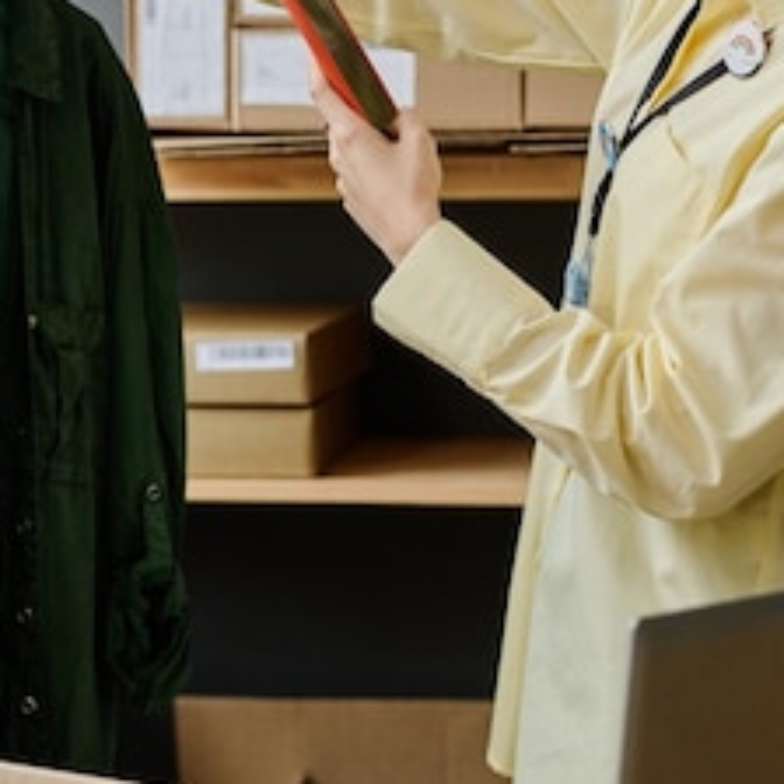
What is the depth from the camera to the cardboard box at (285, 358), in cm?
348.6
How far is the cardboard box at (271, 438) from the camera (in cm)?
348.6
